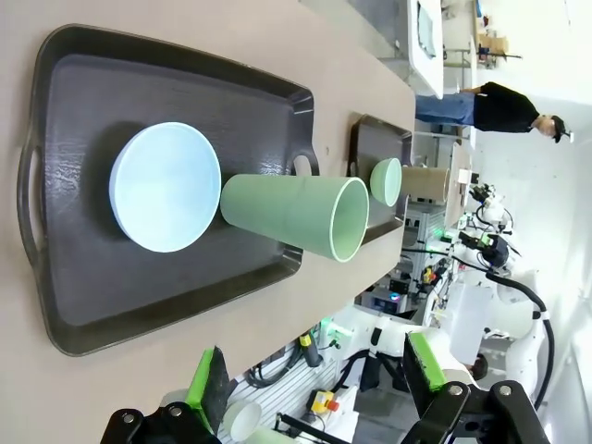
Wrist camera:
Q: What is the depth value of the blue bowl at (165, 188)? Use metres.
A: 0.31m
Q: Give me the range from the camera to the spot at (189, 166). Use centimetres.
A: 32cm
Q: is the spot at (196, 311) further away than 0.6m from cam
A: no
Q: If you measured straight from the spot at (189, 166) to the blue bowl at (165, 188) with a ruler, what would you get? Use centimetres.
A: 3cm
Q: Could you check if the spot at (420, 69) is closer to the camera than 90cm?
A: no
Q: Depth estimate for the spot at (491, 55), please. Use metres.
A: 2.89m
